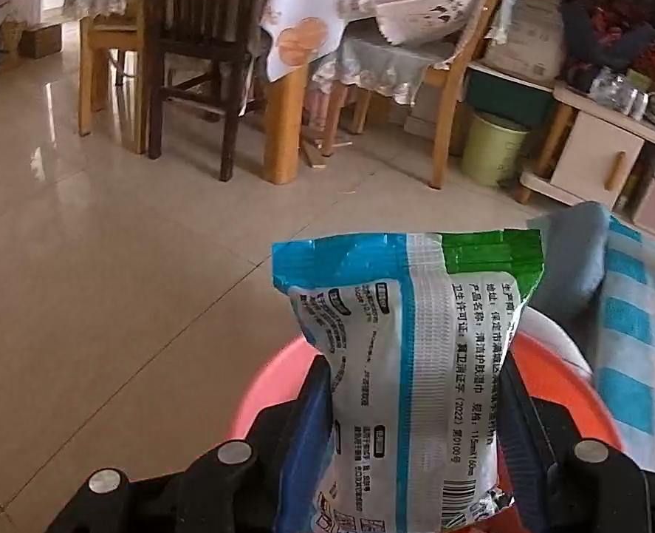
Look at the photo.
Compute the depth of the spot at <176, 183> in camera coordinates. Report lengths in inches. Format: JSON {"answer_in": 53.6}
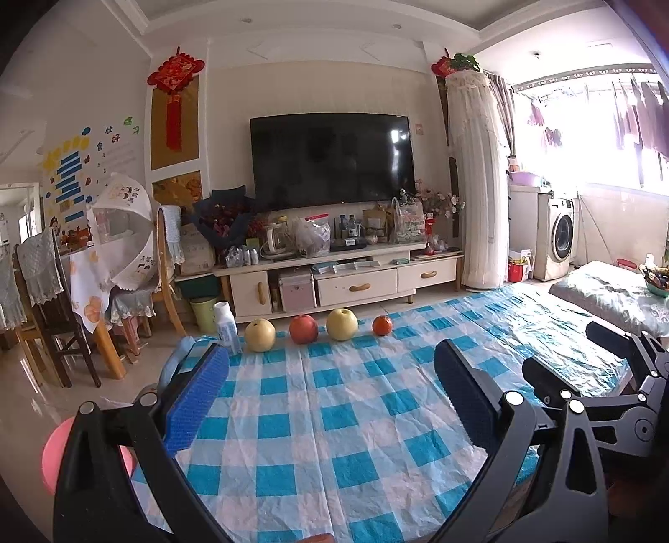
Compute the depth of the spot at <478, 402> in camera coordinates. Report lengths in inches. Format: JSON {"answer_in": 2.7}
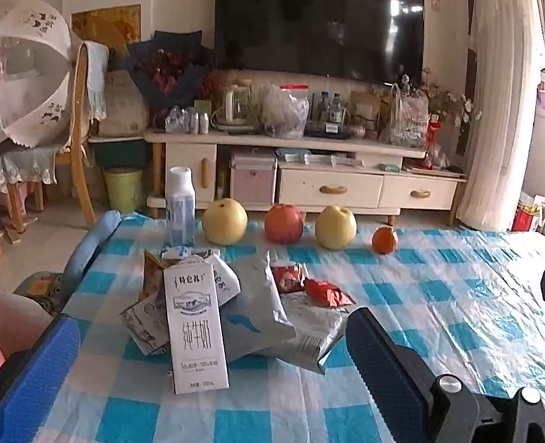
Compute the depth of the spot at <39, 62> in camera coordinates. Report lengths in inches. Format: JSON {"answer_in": 45.5}
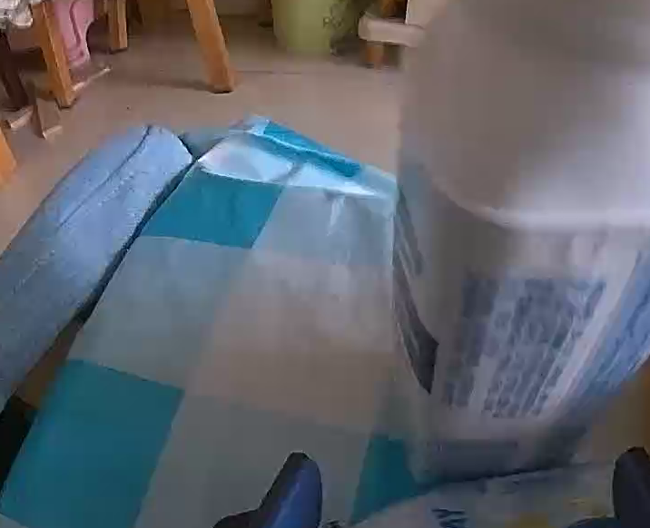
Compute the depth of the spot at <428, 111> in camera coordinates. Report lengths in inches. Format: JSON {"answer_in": 2.7}
